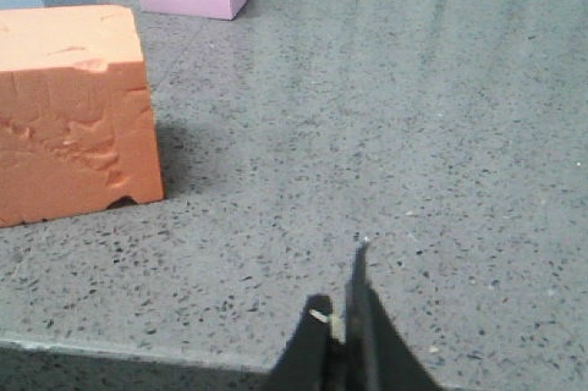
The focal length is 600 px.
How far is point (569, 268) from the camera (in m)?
0.216
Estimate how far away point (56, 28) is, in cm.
22.4
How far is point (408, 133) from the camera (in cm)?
29.1
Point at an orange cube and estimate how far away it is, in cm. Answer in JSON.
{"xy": [49, 114], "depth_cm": 20.4}
